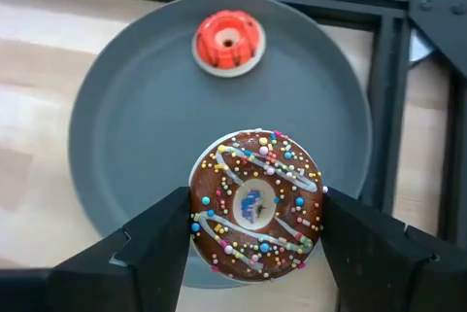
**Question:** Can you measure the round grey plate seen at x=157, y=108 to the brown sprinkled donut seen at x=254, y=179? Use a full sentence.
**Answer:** Measured point to point, the round grey plate seen at x=157, y=108 and the brown sprinkled donut seen at x=254, y=179 are 15.0 cm apart.

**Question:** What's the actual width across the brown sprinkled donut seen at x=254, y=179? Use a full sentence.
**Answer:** Side to side, the width of the brown sprinkled donut seen at x=254, y=179 is about 4.0 cm.

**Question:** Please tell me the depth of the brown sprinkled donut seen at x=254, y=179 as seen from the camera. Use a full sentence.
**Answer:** From the lens, the brown sprinkled donut seen at x=254, y=179 is about 9.6 cm away.

